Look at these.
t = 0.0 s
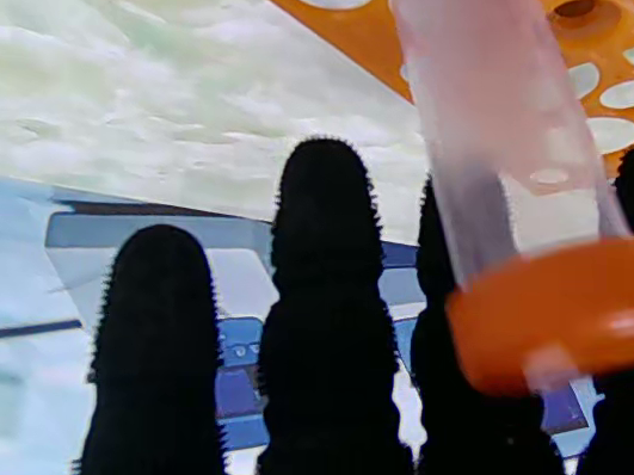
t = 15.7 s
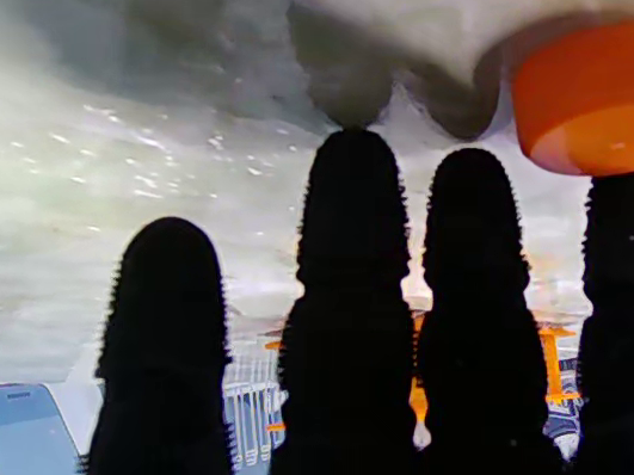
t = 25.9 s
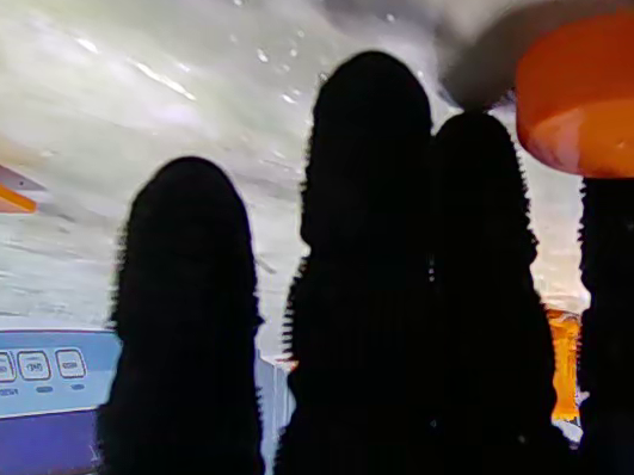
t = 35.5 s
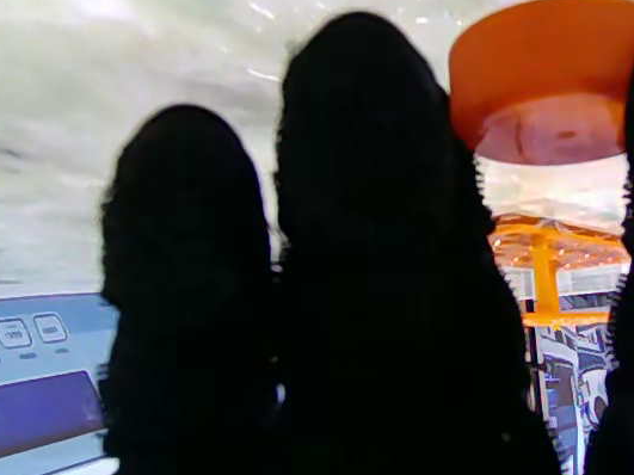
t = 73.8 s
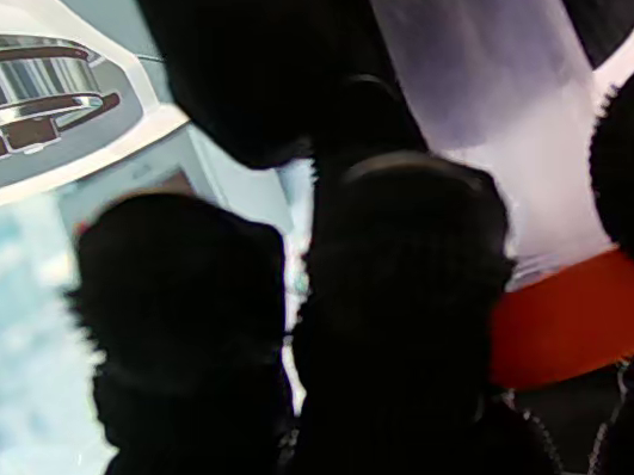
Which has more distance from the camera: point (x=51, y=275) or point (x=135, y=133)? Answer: point (x=135, y=133)
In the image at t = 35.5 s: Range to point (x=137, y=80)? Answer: ~16.7 cm
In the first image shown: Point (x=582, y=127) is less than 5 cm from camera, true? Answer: no
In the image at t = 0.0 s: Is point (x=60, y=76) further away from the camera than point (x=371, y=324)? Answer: yes
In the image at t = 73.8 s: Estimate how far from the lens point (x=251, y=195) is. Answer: ~117.7 cm
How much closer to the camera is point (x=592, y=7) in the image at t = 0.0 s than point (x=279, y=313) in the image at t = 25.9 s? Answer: 30.0 cm
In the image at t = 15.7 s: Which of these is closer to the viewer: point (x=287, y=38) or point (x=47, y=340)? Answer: point (x=287, y=38)
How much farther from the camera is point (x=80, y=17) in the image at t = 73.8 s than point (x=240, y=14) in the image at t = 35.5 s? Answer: 75.4 cm
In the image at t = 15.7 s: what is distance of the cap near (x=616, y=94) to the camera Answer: ~8.7 cm
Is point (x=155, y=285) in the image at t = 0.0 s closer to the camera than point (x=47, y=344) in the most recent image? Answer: yes
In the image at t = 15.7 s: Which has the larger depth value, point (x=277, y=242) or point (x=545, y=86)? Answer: point (x=277, y=242)
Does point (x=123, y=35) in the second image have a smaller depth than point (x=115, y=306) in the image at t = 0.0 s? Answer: yes
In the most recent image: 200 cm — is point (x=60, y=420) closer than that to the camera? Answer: yes
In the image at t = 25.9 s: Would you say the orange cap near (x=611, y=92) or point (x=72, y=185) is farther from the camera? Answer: point (x=72, y=185)
